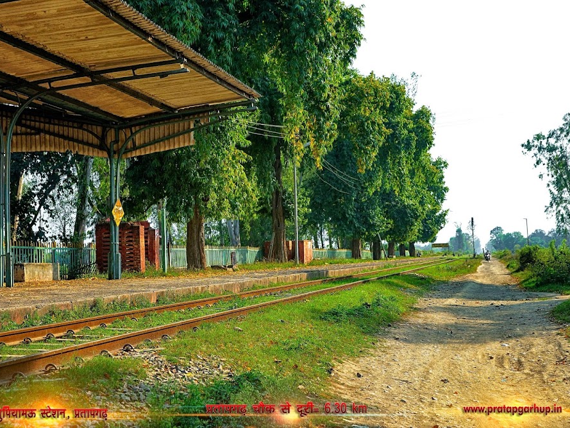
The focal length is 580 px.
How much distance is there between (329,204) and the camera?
4910cm

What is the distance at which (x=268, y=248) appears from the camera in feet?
148

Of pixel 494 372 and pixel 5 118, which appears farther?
pixel 5 118

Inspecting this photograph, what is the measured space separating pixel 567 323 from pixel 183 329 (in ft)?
26.3

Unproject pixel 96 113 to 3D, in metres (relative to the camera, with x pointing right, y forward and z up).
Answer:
(-5.83, 18.01, 3.09)

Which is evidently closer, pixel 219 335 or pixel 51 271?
pixel 219 335

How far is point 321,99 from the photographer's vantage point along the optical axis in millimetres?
23638

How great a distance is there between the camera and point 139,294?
532 inches

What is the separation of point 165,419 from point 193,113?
1455 centimetres

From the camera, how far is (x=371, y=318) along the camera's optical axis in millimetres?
12633

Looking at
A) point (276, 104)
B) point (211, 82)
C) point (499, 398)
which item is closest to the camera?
point (499, 398)

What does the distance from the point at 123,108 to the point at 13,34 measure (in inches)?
234

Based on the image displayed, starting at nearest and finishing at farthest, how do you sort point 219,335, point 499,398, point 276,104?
point 499,398
point 219,335
point 276,104

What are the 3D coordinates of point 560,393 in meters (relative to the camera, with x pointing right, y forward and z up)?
(3.38, 7.18, -2.19)

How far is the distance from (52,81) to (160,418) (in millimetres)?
12273

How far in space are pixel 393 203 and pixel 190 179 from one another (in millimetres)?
35756

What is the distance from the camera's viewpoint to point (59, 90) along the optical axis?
50.5 ft

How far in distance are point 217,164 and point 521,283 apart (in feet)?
49.4

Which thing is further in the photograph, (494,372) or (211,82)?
(211,82)

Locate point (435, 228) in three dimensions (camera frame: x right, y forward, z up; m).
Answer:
(19.94, 77.79, -1.87)

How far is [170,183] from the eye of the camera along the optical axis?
980 inches

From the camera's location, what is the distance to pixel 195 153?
24751 mm

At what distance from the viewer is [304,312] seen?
40.1 feet
